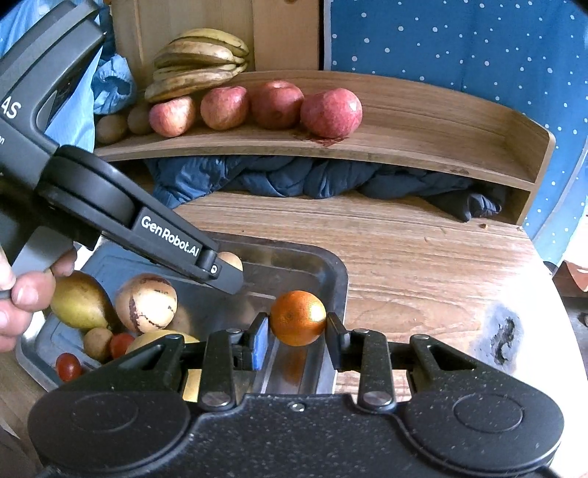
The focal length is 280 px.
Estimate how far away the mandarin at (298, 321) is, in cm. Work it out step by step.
Actual span ~ 3.0 cm
Edges: (298, 290), (298, 347)
Span in the image = 347 - 290 = 57 px
Distance from the camera = focal length * actual span / span in the image = 280 * 3.0 / 57 = 14.7 cm
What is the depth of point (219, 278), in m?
0.186
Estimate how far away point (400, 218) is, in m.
0.310
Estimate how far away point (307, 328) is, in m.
0.134
